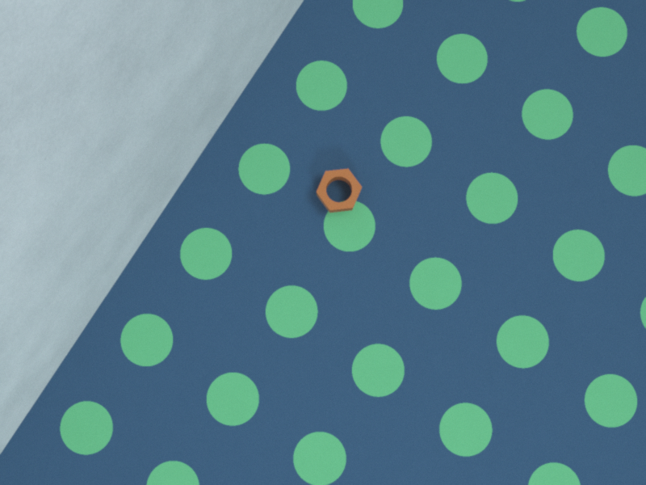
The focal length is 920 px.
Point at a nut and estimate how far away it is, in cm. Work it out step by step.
Pixel: (338, 176)
Edge pixels: (329, 212), (348, 169)
Apparent span = sqrt((348 - 329)^2 + (212 - 169)^2) = 47 px
Physical span: about 1.5 cm
Distance from the camera = focal length * physical span / apparent span = 920 * 1.5 / 47 = 29.4 cm
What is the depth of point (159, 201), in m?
0.291
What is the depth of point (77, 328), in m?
0.291
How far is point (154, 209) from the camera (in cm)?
29.1
